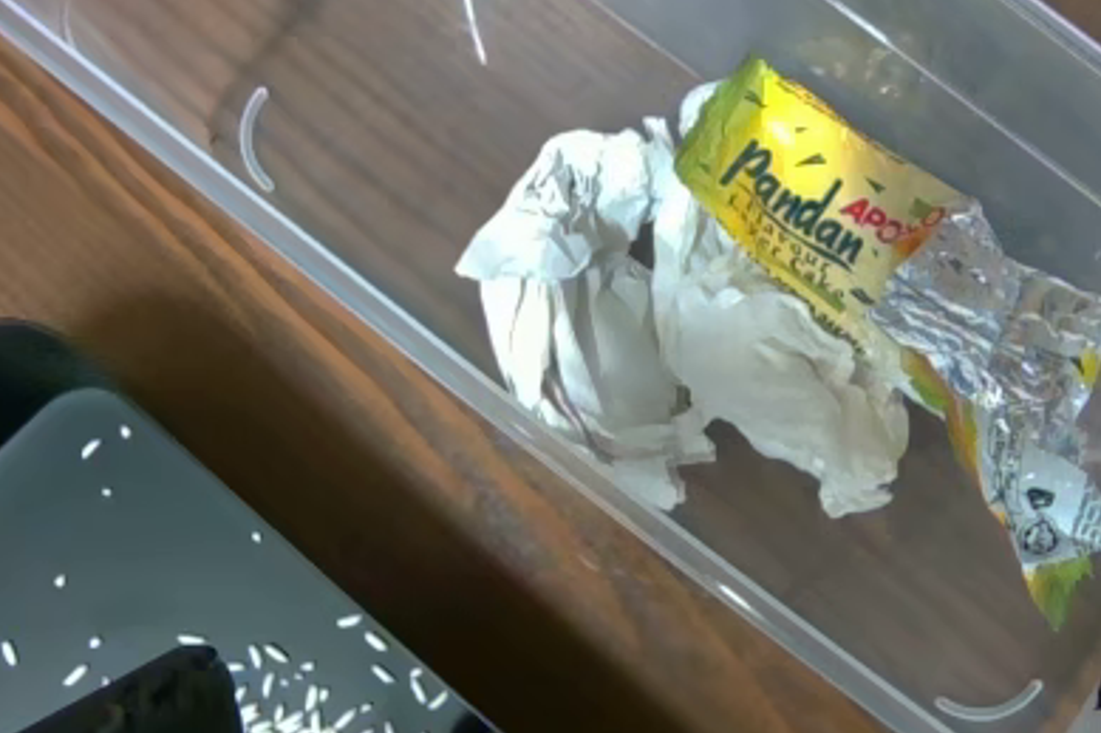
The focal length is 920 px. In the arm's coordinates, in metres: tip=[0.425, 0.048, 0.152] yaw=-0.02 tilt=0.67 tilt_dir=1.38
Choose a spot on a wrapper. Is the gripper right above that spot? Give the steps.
Wrapper: at (844, 199)
Going straight down, the gripper lands at: (583, 606)
Gap right in the image ~ 0.063 m
Gap up in the image ~ 0.104 m
Image right, in the arm's axes = (cos(yaw), sin(yaw)) = (cos(-0.02), sin(-0.02)) = (1.000, -0.020)
Image up, in the arm's axes = (-sin(yaw), cos(yaw)) = (0.020, 1.000)
Move = gap right * image right + gap up * image up = 0.063 * (1.000, -0.020) + 0.104 * (0.020, 1.000) = (0.065, 0.103) m
Goal = tip + move = (0.425, 0.048) + (0.065, 0.103) = (0.490, 0.151) m
Distance to move = sqrt(0.065**2 + 0.103**2) = 0.122 m
Lined up (within 0.02 m)? 0.122 >= 0.02, so no
